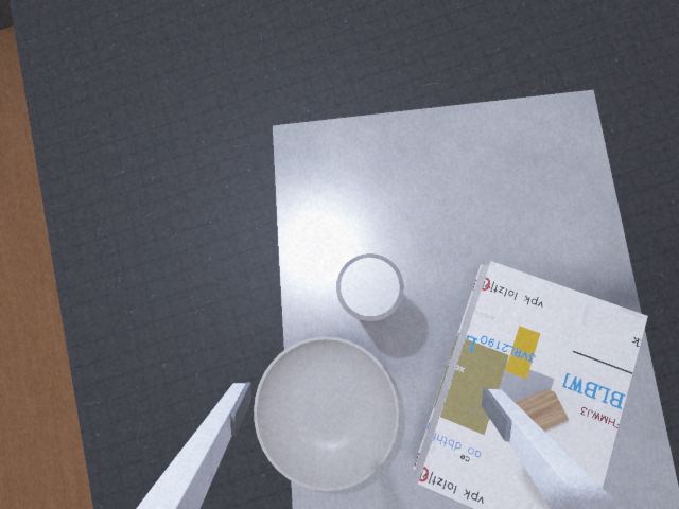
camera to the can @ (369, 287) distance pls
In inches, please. 10.0 inches.
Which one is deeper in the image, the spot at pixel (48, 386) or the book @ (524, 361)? The spot at pixel (48, 386).
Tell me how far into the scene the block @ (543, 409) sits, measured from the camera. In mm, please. 315 millimeters.
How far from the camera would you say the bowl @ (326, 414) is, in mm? 367 millimeters.
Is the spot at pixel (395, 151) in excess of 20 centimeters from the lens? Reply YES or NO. YES.
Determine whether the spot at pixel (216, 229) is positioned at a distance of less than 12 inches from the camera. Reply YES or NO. NO.
